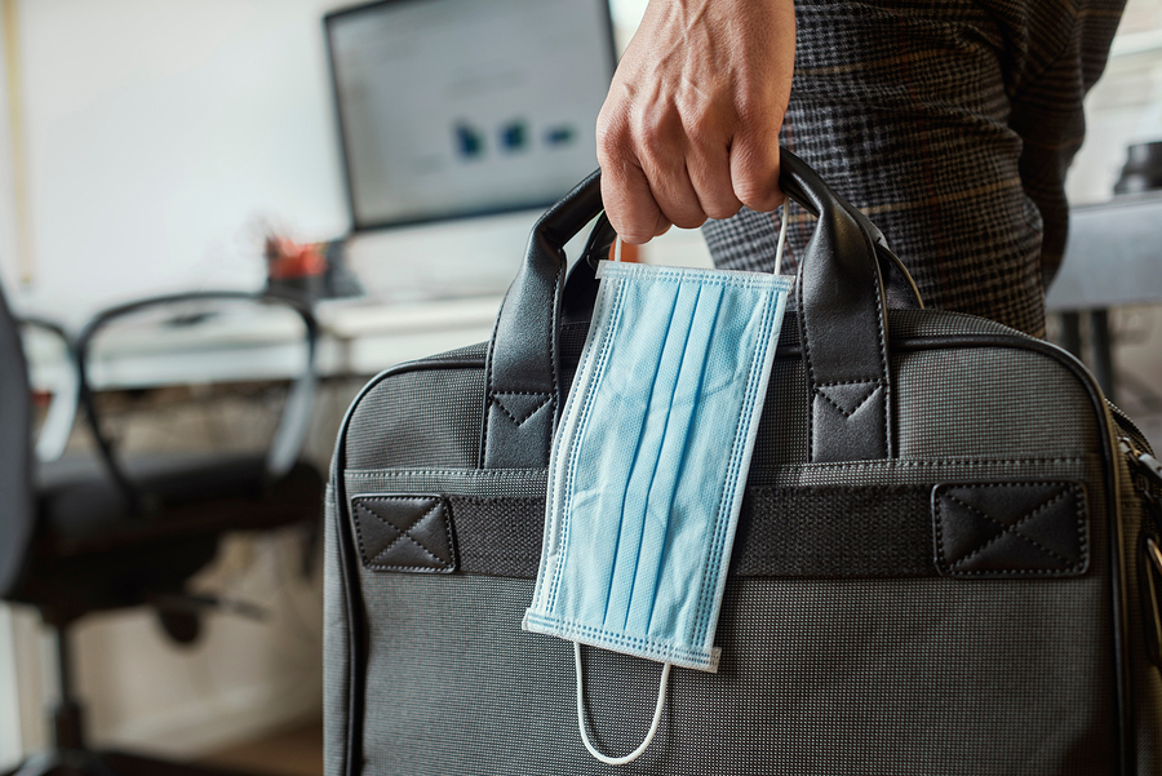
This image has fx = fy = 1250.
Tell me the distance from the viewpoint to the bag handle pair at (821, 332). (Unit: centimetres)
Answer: 55.4 cm.
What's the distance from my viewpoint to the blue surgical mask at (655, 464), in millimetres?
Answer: 584 mm.
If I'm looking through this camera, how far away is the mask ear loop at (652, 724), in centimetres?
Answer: 57.3 cm.
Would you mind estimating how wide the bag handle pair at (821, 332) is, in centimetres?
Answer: 19.2 cm.
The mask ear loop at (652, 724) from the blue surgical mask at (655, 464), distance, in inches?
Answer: 4.7 in.
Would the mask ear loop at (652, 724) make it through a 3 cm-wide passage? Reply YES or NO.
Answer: NO.
